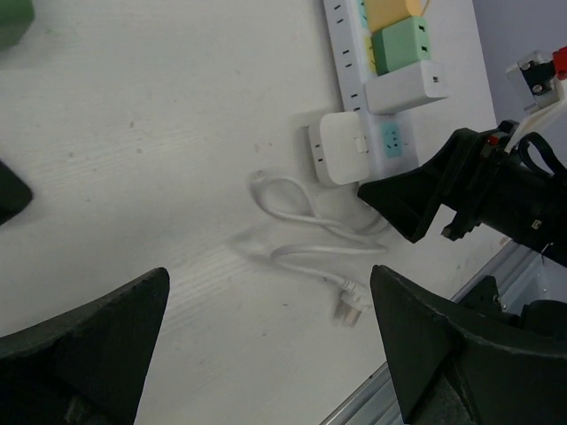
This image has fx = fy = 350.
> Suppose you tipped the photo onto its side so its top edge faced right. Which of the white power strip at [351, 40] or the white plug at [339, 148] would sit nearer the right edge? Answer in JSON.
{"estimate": "the white power strip"}
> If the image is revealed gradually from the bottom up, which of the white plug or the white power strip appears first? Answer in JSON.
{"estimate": "the white plug"}
